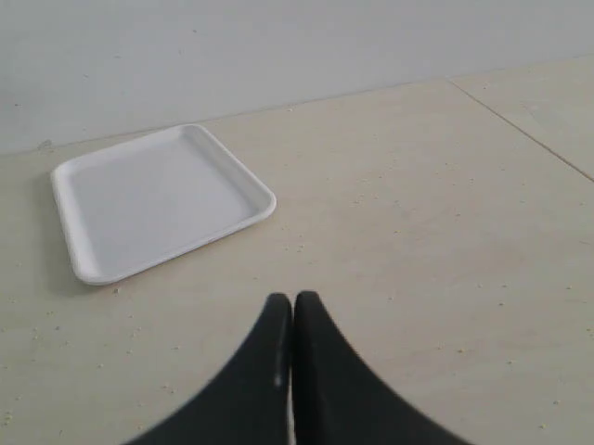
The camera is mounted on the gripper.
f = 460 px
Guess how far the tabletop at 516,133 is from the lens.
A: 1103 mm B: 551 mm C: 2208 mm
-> B: 551 mm
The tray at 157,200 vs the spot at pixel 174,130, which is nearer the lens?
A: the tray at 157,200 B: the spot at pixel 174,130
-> A: the tray at 157,200
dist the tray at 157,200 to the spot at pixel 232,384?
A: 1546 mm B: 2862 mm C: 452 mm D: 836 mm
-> C: 452 mm
